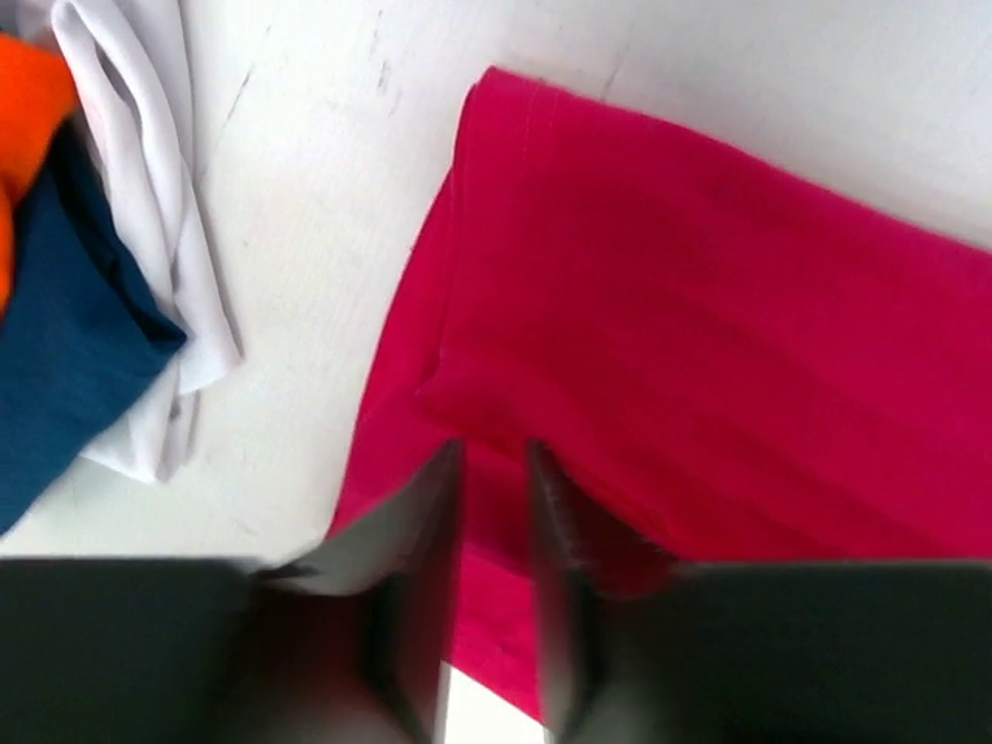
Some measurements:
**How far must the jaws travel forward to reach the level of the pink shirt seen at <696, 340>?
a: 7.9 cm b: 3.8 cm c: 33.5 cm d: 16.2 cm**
b

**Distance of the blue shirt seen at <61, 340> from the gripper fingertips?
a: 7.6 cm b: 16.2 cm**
b

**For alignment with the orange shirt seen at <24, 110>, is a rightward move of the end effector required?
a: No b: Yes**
a

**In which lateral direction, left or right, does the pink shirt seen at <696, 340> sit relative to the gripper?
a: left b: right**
b

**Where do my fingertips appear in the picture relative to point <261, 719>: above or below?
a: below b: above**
b

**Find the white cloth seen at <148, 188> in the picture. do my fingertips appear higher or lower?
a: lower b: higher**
a

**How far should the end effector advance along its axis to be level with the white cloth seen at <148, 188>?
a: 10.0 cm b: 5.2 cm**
a

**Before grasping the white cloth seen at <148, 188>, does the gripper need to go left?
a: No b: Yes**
b

